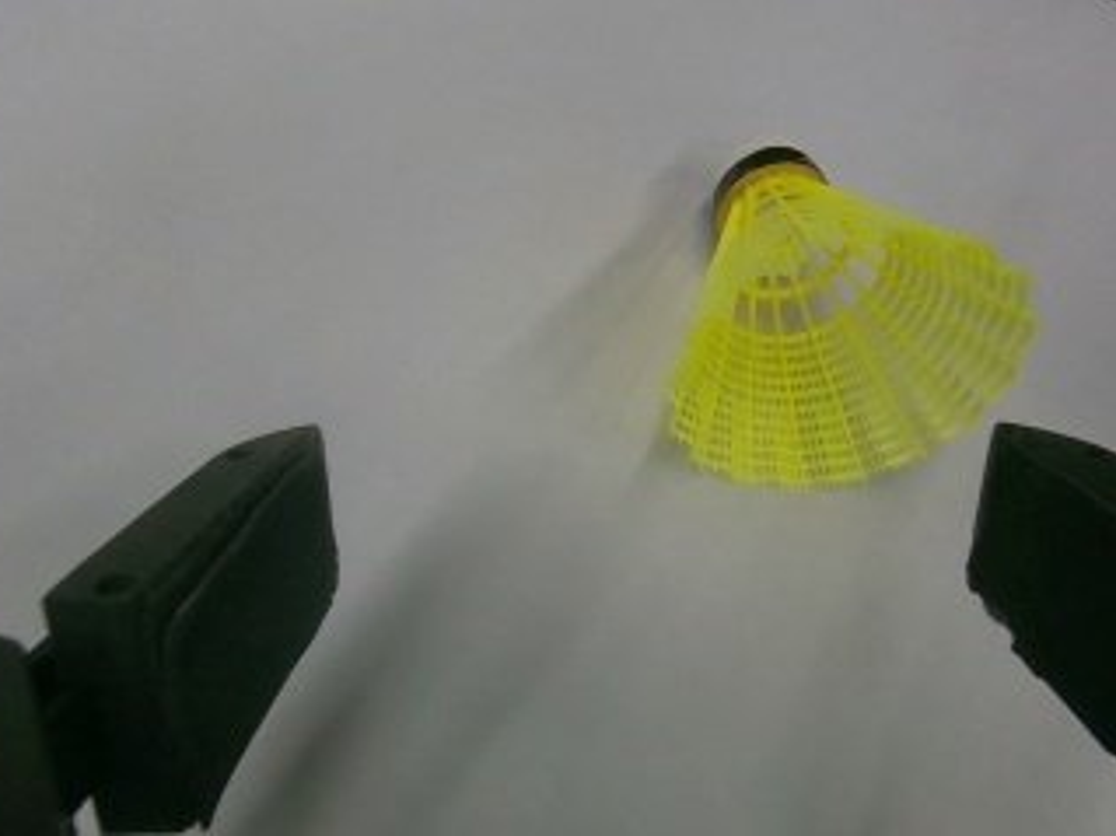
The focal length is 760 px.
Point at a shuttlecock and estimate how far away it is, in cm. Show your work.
Location: (841, 327)
Edge pixels: (703, 288), (974, 419)
Apparent span = sqrt((974 - 703)^2 + (419 - 288)^2) = 301 px
Physical span ≈ 6.0 cm
Distance from the camera = focal length * physical span / apparent span = 760 * 6.0 / 301 = 15.1 cm
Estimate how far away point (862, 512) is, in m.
0.17
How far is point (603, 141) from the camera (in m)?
0.20
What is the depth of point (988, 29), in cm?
26.4
